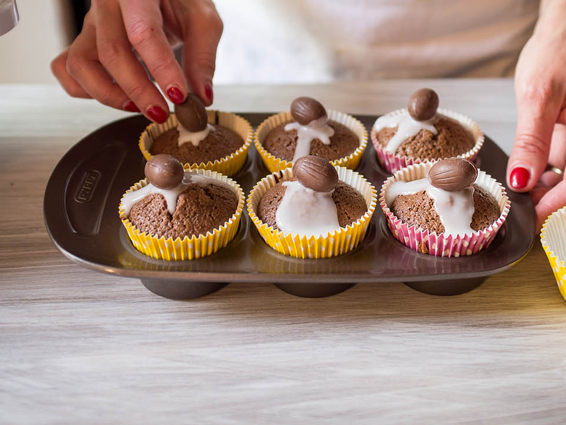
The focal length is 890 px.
Operator: Looking at this picture, how long is the brown metal baking tray?
Robot: About 28.1cm
Operator: Before I do anything, I need to know how wide the cupcake in pink striped liner at (444, 206) is.
Robot: About 7.6cm
Operator: Tell me the width of the pink striped cupcake liner at (442, 239) in the real world.
Robot: About 6.9cm
Operator: Width across the chocolate cupcake at (312, 209), please.
Robot: About 7.5cm
Operator: How far from the camera would you say the pink striped cupcake liner at (442, 239) is?
Robot: About 50.5cm
